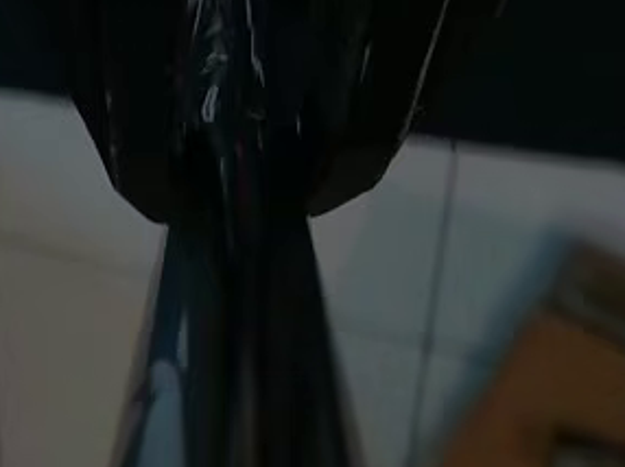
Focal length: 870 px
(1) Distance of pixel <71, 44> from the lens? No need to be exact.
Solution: 8 cm
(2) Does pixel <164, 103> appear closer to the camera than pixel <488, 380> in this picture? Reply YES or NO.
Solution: YES
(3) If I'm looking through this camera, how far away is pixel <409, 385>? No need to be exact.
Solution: 75 cm
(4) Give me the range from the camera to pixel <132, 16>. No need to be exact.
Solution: 7 cm
